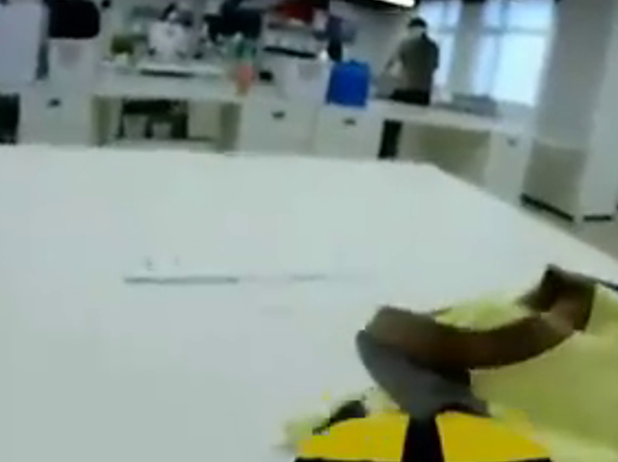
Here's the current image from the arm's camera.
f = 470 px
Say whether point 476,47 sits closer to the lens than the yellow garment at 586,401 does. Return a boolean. False
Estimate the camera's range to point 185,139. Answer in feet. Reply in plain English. The depth is 14.6 feet.
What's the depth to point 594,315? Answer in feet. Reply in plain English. Maybe 0.6 feet.
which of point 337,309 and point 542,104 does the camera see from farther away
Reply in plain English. Point 542,104 is the more distant one.
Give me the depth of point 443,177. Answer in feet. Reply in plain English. Estimated at 3.7 feet.
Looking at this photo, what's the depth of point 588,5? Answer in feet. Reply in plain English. The camera is 11.3 feet from point 588,5.
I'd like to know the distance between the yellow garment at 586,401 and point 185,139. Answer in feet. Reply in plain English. I'd say 15.1 feet.
